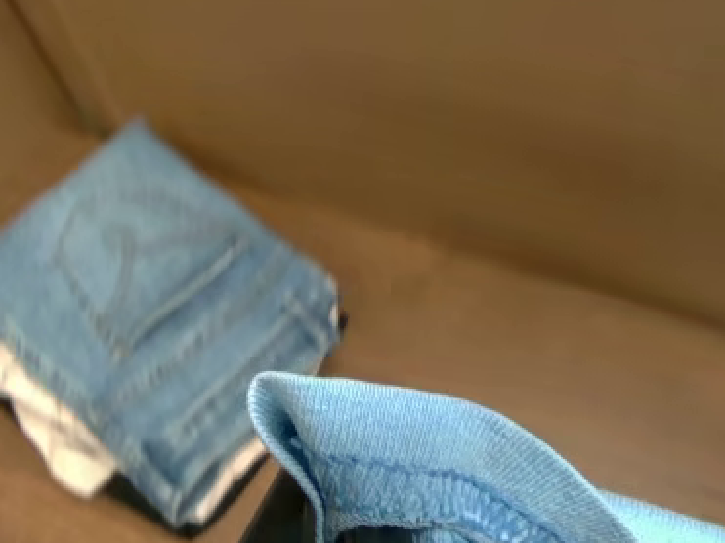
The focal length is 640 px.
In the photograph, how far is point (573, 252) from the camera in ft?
2.039

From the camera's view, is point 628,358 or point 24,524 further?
point 628,358

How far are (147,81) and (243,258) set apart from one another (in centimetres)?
25.2

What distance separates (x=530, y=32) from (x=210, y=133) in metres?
0.361

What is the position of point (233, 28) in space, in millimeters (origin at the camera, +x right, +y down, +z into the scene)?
(-108, -204, 526)

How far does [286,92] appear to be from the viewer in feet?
1.875

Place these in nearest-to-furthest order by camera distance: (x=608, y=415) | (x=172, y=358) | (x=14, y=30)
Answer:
(x=172, y=358) → (x=608, y=415) → (x=14, y=30)

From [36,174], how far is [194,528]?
0.455 metres

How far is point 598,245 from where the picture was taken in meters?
0.597

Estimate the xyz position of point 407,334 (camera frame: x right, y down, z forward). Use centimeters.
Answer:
(4.3, 6.3, 63.1)

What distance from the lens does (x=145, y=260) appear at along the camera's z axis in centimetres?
50.8

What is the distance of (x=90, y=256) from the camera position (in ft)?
1.681

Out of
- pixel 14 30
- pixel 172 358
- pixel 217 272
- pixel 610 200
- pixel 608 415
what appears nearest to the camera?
pixel 172 358

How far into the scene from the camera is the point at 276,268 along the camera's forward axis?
50.3cm

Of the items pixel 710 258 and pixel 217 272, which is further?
pixel 710 258

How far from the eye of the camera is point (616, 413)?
1.940 ft

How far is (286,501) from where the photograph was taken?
0.079 metres

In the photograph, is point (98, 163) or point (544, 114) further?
point (98, 163)

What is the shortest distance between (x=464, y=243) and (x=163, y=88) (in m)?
0.346

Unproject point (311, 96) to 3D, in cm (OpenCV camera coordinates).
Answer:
(-4.6, -15.6, 56.5)

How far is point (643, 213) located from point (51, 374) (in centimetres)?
49.5

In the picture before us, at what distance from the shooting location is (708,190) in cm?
49.8

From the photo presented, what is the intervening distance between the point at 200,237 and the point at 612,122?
33.0 cm
